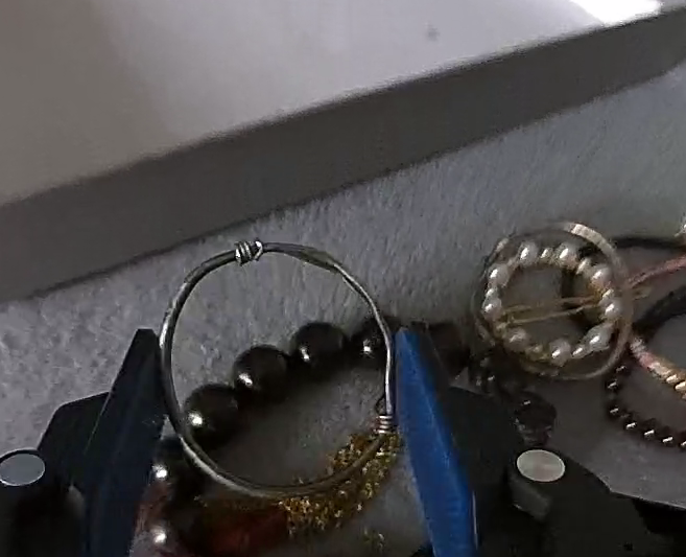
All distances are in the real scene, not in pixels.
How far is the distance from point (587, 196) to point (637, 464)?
92mm

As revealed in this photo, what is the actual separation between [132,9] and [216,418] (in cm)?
18.7

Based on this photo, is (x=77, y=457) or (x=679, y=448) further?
(x=679, y=448)

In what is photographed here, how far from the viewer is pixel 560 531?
0.229 feet

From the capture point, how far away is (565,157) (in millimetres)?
209

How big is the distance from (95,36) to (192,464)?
18.1 cm

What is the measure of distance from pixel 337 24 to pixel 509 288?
0.135 m

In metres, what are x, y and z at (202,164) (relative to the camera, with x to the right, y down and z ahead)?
(-0.033, -0.027, 0.148)

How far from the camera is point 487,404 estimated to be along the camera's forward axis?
98 mm

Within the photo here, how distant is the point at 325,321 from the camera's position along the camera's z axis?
0.536 ft

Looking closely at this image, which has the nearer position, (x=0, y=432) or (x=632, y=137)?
(x=0, y=432)

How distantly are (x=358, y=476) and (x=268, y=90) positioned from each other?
137 millimetres

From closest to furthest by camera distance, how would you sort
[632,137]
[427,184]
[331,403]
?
[331,403] < [427,184] < [632,137]

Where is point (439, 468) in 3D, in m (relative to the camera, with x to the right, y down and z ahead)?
(0.014, 0.027, 0.089)

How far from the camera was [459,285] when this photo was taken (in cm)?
17.4

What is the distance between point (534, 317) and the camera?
0.168 metres

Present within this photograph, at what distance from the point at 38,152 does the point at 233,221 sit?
7.4 centimetres

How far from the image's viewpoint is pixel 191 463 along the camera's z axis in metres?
0.130

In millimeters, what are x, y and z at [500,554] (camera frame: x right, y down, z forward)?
(19, 33, 71)

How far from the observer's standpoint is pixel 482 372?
15.0 cm

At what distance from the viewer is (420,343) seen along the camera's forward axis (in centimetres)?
11.5

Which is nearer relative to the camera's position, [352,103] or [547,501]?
[547,501]

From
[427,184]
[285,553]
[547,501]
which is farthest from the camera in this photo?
[427,184]
